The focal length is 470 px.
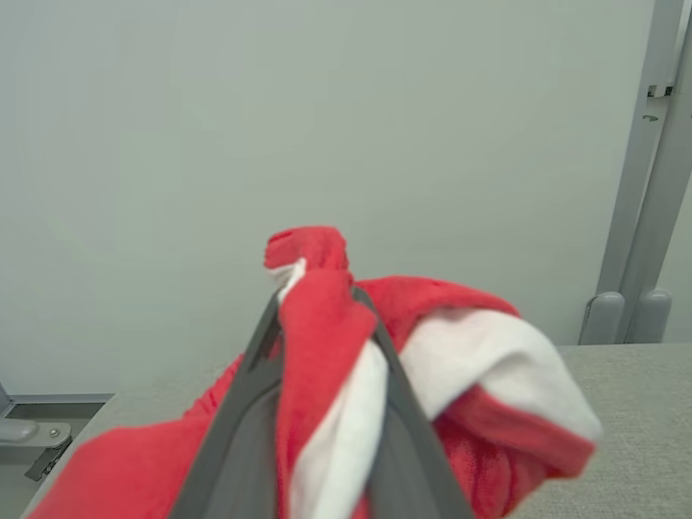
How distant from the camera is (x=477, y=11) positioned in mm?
478

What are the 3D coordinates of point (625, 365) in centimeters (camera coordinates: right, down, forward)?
(20.4, 7.8, 35.1)

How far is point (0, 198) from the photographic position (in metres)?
0.579

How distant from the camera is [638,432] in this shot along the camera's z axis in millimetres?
287

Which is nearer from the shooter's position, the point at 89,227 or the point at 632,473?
the point at 632,473

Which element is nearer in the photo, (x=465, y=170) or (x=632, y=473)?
(x=632, y=473)

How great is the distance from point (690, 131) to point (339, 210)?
1.282 feet

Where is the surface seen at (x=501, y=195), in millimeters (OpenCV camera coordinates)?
(183, -76, 567)

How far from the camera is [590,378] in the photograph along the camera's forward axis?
1.108ft

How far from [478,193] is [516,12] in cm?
18.8

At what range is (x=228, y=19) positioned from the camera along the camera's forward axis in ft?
1.577

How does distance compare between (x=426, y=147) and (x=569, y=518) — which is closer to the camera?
(x=569, y=518)

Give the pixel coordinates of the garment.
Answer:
(323,369)

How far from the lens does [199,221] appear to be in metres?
0.590

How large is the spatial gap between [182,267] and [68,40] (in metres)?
0.297

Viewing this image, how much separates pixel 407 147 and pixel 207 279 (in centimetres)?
31.5

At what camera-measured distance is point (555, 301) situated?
0.632 m

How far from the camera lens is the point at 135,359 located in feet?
2.333
